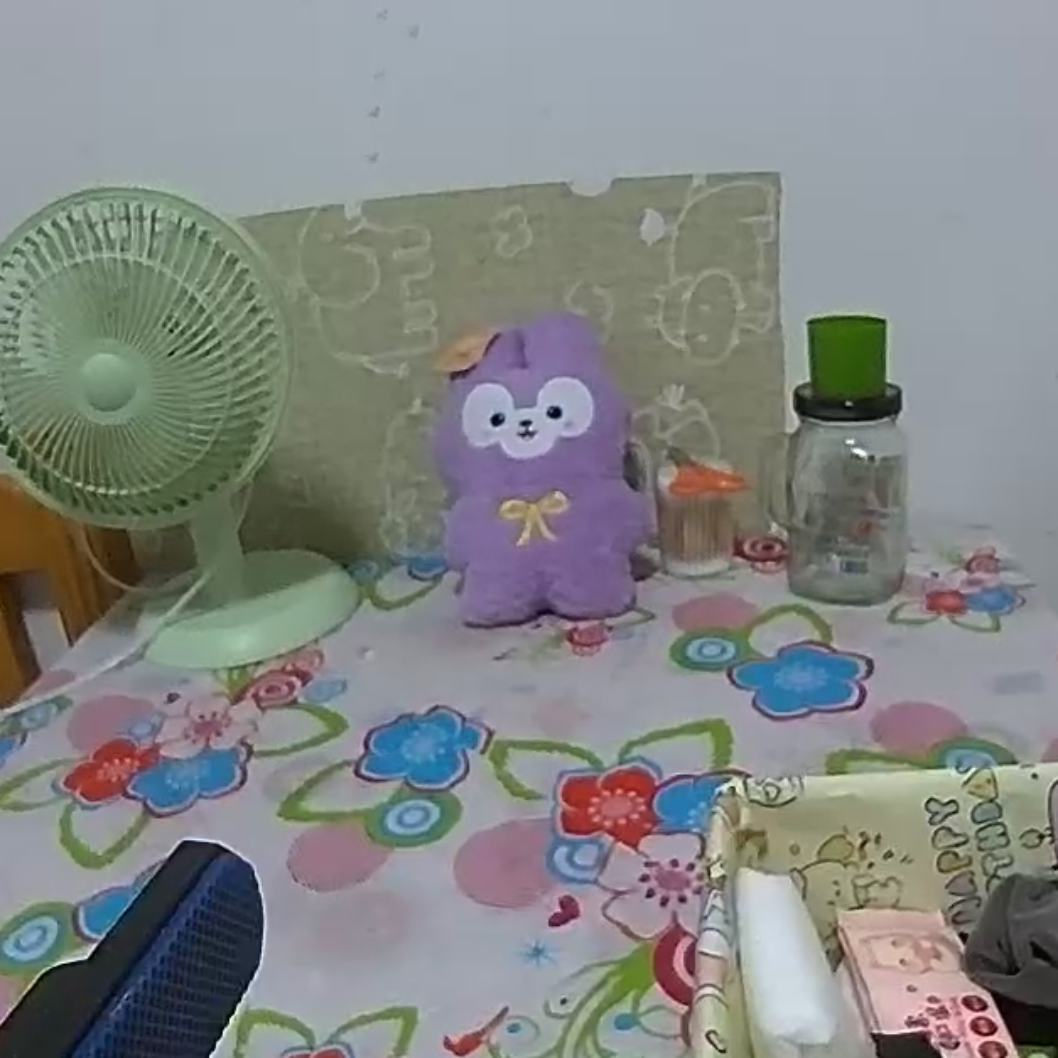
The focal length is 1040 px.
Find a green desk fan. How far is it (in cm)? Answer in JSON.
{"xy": [127, 356], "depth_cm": 53.1}
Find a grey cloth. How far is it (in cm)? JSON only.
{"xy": [1028, 928], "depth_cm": 28.7}
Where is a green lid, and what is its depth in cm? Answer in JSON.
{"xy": [841, 341], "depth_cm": 64.4}
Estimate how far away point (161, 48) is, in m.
0.665
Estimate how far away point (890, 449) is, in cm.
66.6
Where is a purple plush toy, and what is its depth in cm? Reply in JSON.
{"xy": [540, 532], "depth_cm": 67.8}
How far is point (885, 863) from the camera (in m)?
0.341
